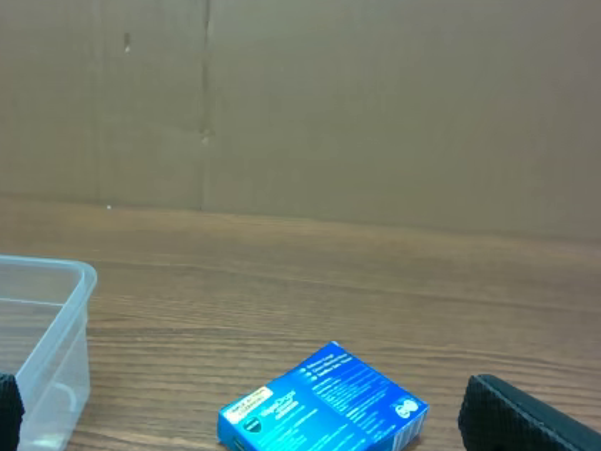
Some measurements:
Prompt: For this image, determine the depth of the point at x=3, y=47. Answer in inches. Format: JSON
Response: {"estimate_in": 21.2}

Prompt: What's the depth to the point at x=80, y=24? Answer in inches. Format: JSON
Response: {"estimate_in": 21.1}

Prompt: Between the point at x=574, y=27 and the point at x=80, y=24, how far is it? Answer in inches. Format: JSON
Response: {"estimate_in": 22.5}

Prompt: Please report the distance between the lens and the point at x=574, y=27. Answer in inches. Format: JSON
Response: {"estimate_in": 22.2}

